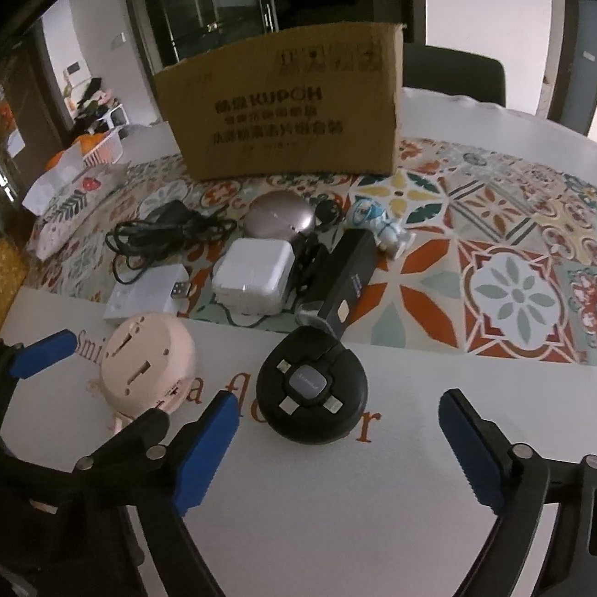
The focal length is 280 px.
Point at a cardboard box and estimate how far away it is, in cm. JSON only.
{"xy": [301, 98], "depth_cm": 17.7}
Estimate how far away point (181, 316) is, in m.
0.184
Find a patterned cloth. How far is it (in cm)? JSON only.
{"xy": [523, 262], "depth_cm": 18.5}
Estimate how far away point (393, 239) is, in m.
0.184
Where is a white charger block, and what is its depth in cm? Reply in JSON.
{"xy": [250, 276], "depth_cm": 15.8}
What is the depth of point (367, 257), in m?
0.169
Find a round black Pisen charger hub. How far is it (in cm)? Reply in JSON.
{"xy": [312, 382], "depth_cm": 12.4}
